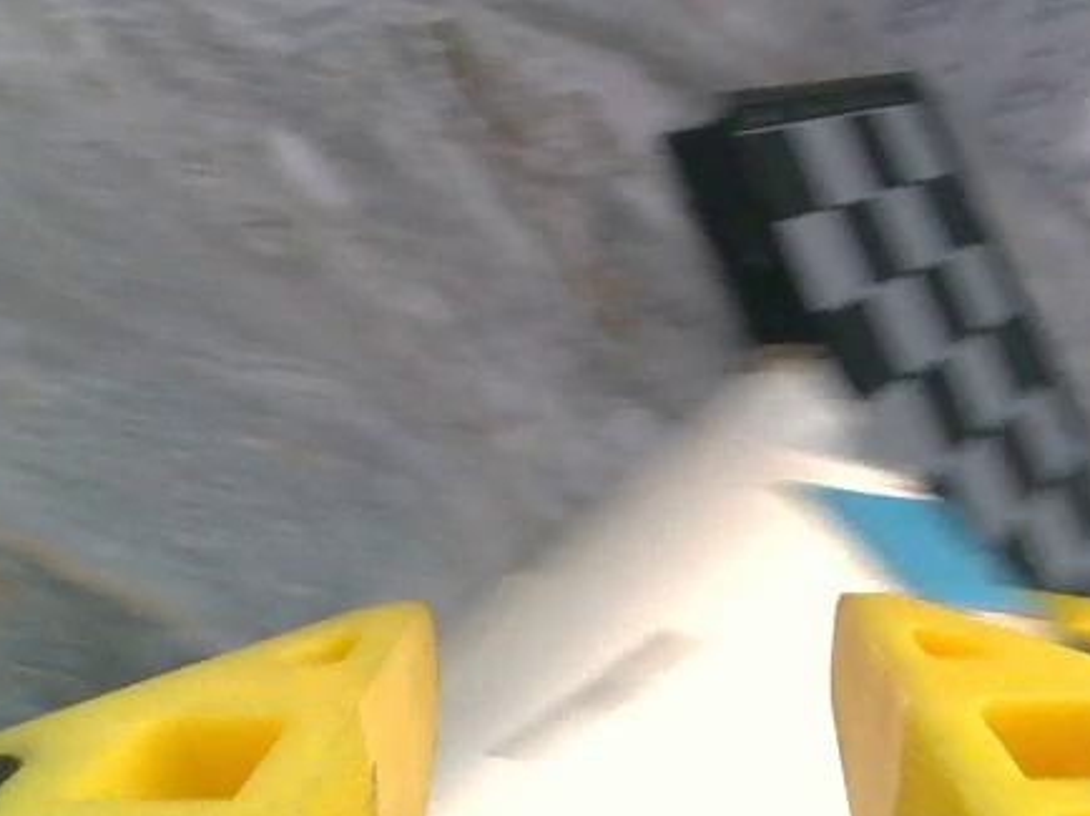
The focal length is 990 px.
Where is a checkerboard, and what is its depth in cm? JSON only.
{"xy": [845, 166], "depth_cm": 44.9}
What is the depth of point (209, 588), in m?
0.248
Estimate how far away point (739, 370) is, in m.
0.413
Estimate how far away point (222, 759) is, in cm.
7.2
